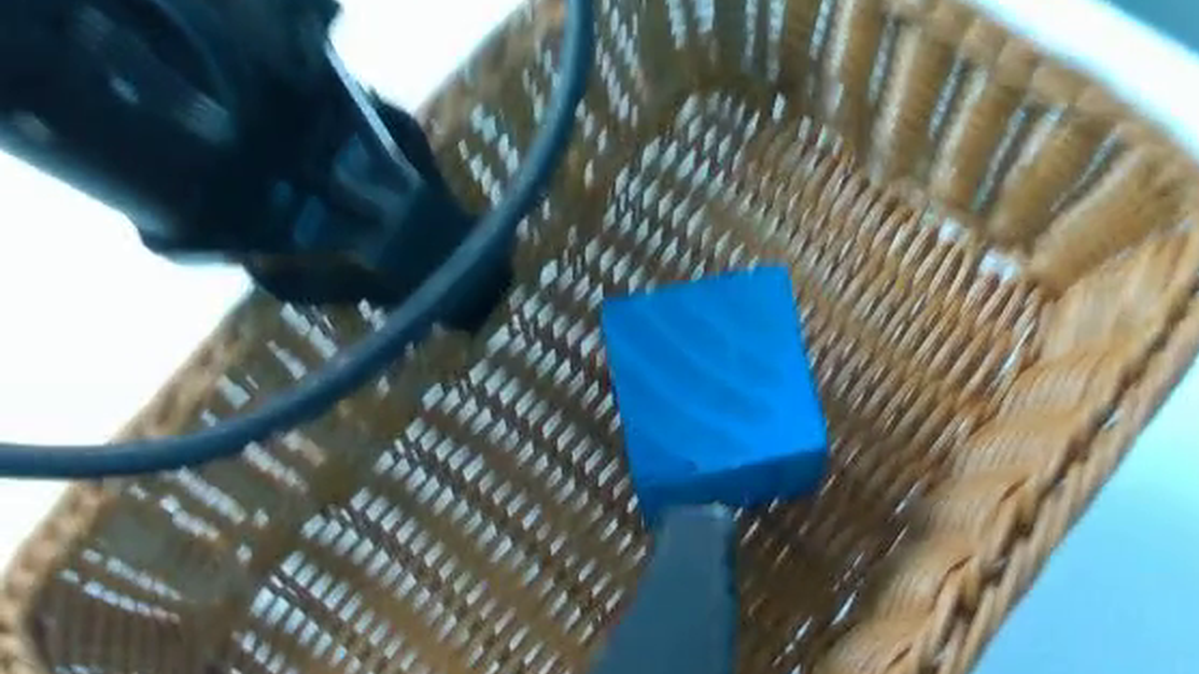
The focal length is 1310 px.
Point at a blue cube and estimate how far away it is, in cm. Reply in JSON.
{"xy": [724, 425], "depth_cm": 38.5}
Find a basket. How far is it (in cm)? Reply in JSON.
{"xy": [1012, 259], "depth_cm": 48.3}
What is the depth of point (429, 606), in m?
0.444
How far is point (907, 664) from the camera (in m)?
0.304
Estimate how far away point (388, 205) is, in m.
0.292
